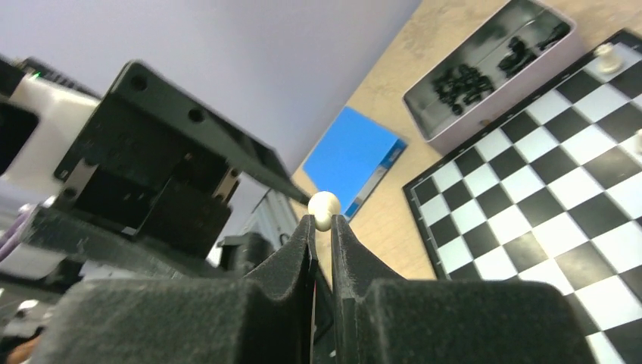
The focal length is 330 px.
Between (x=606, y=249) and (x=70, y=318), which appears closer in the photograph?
(x=70, y=318)

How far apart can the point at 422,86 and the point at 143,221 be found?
414 mm

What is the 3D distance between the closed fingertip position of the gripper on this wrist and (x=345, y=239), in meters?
0.041

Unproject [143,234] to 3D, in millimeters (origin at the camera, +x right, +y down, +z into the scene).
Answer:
(-104, 27, 184)

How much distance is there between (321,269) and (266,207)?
278 mm

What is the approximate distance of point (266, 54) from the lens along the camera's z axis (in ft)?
2.021

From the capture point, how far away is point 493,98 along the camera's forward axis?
368 mm

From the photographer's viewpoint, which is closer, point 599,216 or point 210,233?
point 210,233

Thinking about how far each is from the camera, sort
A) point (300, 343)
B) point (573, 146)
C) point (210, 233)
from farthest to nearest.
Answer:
1. point (573, 146)
2. point (210, 233)
3. point (300, 343)

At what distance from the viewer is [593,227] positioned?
0.273 meters

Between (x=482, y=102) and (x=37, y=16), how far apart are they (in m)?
0.632

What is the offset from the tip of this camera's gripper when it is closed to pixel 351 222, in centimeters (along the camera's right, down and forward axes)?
(4.1, 4.1, 37.7)

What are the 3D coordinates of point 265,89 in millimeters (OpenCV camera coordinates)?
(-122, -192, 648)

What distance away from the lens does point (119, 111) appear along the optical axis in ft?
0.563

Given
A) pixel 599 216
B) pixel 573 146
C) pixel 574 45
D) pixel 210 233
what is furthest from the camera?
pixel 574 45

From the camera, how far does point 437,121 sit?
0.473 m

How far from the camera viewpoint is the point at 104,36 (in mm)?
518

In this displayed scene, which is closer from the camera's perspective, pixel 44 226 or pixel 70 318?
pixel 70 318

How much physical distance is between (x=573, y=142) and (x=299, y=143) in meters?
0.518

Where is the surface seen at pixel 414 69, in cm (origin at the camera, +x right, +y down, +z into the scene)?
(15.1, -20.4, 56.7)

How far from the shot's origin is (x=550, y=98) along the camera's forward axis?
0.348m

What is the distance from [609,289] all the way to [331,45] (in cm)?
57.4

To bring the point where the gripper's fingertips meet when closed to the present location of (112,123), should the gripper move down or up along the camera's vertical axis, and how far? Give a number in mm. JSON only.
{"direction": "up", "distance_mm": 48}

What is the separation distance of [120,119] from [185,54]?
1.524 feet

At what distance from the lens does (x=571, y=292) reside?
266 millimetres

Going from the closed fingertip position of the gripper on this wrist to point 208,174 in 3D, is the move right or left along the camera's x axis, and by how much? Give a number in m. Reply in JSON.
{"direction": "left", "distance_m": 0.077}

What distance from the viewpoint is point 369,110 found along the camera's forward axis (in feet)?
2.020
